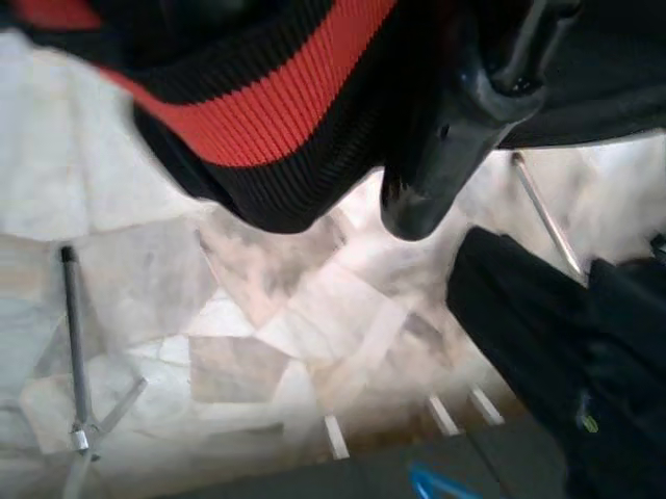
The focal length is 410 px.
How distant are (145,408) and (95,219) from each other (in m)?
0.538

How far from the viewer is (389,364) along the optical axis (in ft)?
4.248

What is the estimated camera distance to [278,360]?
1139mm

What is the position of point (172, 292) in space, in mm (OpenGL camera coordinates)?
(-362, -82, -938)

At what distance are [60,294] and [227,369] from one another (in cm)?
43.3

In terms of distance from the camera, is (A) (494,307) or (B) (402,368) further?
(B) (402,368)

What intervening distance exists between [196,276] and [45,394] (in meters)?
0.466

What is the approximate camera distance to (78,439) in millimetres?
720

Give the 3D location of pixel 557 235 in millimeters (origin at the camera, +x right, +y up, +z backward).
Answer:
(544, 51, -992)

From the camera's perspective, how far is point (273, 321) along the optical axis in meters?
1.067

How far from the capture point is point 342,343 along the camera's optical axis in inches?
46.64

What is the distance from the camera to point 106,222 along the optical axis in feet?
2.711

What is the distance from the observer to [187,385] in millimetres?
1085

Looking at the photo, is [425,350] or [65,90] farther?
[425,350]

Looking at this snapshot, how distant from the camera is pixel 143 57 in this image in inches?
3.68

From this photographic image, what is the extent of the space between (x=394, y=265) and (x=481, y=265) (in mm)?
232

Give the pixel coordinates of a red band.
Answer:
(250, 104)
